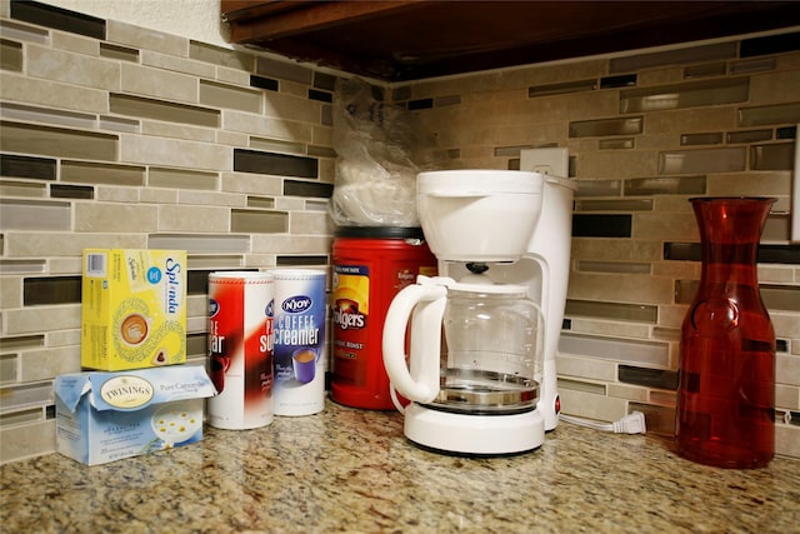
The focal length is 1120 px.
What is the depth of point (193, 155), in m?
1.227
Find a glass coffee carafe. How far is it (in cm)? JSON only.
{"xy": [469, 347], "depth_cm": 123.9}
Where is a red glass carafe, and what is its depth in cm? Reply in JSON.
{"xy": [728, 343], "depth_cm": 111.2}
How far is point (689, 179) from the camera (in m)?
1.201
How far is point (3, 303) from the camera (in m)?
1.087
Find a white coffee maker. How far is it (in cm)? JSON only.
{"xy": [483, 313], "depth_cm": 123.9}
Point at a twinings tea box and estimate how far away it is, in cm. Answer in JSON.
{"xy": [129, 412], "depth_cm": 109.1}
